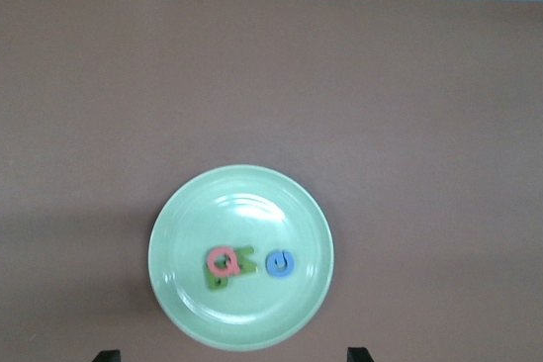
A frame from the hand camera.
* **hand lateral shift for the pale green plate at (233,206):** Left by 1.5 cm.
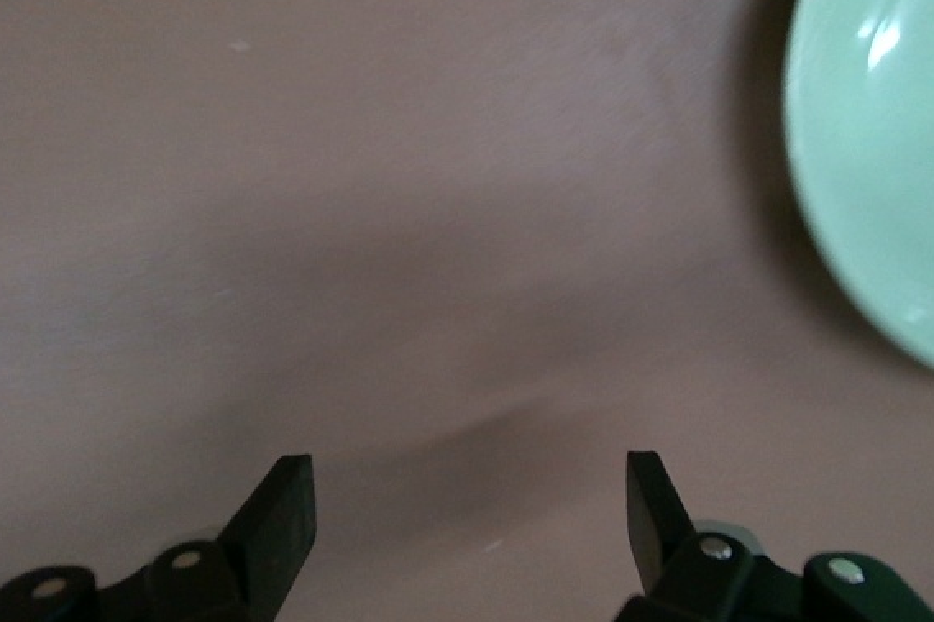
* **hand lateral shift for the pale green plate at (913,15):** Right by 14.3 cm.
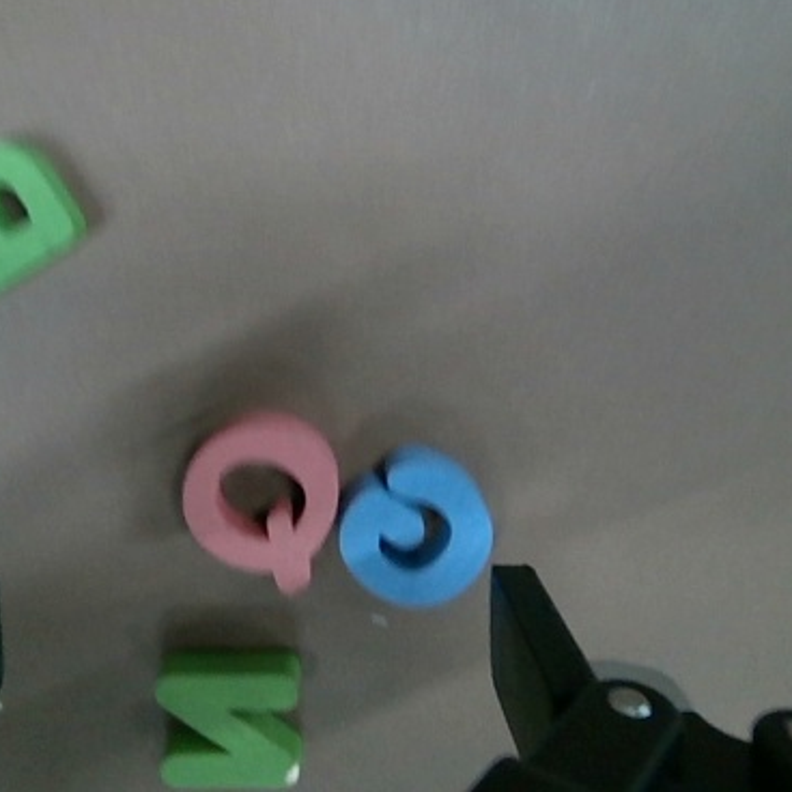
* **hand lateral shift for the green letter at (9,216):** Left by 4.7 cm.
